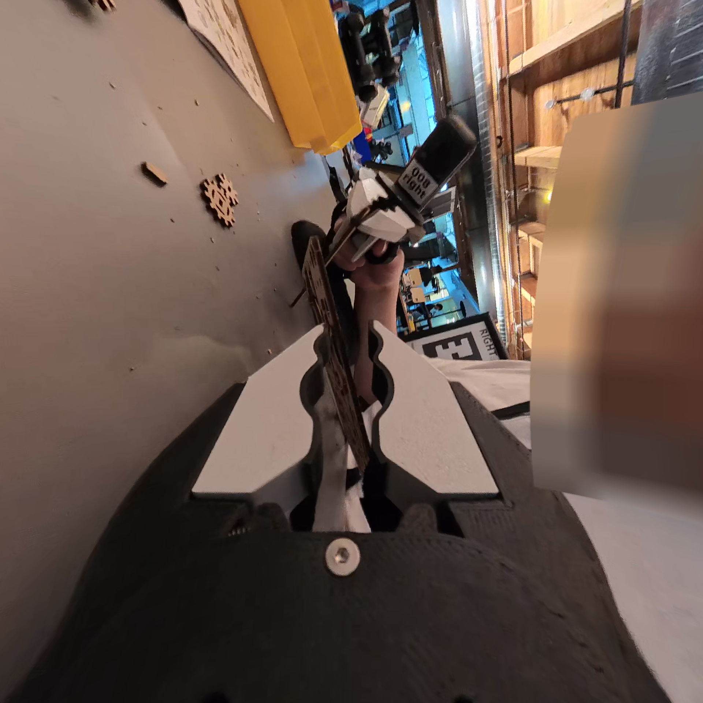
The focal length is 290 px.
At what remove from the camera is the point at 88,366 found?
3.69 inches

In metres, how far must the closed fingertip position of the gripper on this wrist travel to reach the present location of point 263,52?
0.45

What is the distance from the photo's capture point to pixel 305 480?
0.239 ft

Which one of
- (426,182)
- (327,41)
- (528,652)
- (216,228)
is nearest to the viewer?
(528,652)

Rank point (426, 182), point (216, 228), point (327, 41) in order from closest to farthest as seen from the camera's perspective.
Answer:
1. point (216, 228)
2. point (426, 182)
3. point (327, 41)

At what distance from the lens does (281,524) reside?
0.06 meters

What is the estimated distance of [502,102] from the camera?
478.2 centimetres

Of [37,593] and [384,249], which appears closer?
[37,593]

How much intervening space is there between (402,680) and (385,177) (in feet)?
1.18

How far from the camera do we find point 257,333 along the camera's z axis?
19.8cm

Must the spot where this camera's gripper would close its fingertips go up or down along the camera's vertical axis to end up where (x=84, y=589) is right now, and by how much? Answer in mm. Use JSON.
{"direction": "down", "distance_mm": 55}

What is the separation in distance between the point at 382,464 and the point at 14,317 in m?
0.10

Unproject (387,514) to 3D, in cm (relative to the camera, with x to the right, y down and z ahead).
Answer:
(3.1, 13.7, 24.8)

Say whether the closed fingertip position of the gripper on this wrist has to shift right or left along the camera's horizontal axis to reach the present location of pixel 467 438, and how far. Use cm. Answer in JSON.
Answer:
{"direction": "right", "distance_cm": 3.0}

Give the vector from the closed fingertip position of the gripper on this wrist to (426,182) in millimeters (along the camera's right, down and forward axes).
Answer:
(83, -172, 172)

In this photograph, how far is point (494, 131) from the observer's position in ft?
15.86

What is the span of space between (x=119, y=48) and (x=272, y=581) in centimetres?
23.1

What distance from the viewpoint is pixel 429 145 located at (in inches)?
11.85

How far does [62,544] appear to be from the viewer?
77 millimetres

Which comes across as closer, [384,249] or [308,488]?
[308,488]

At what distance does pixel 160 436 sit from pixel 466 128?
0.35m

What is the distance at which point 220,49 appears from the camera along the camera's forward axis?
25.0 centimetres

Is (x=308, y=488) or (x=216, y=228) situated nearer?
(x=308, y=488)

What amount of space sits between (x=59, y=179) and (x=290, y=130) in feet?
1.34

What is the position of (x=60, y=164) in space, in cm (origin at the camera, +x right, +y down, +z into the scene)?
(-10.0, -6.5, 10.2)

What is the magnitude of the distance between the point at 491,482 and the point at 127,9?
274 mm

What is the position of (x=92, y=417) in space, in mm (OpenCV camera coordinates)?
(-80, 20, 91)
